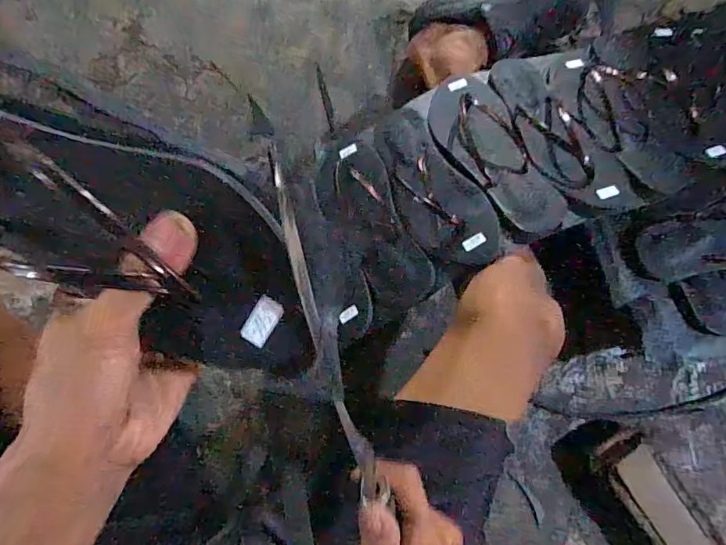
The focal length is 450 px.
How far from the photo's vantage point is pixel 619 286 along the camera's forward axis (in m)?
0.595

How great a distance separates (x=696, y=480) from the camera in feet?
2.040

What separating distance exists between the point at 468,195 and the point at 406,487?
33.5 centimetres

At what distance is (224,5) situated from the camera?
0.685 m

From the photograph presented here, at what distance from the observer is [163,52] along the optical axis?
26.29 inches

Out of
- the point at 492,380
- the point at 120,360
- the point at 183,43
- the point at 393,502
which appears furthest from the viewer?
the point at 183,43

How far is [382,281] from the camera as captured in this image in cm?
53.2

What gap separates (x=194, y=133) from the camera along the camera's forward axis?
65.4cm

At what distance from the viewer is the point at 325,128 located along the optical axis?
66.8 centimetres

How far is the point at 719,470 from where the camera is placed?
2.076 ft

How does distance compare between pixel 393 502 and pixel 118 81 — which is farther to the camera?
pixel 118 81

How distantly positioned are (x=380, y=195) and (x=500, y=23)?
1.034 feet

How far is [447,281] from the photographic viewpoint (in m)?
0.503

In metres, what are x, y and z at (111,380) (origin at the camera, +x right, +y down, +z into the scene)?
(-0.119, 0.051, 0.211)

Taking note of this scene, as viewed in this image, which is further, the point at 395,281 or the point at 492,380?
the point at 395,281

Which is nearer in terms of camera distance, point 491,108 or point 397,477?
point 397,477

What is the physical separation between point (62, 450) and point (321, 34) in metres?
0.666

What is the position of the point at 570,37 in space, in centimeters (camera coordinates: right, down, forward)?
(34.0, -38.5, 73.1)

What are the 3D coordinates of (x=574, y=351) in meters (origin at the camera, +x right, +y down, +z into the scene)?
(0.306, 0.115, 0.645)

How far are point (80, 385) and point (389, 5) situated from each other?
71.7 centimetres

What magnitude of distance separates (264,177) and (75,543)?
1.591ft

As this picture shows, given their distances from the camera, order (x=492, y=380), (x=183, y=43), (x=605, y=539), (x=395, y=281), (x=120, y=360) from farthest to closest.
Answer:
1. (x=183, y=43)
2. (x=605, y=539)
3. (x=395, y=281)
4. (x=492, y=380)
5. (x=120, y=360)

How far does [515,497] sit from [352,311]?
1.180 ft
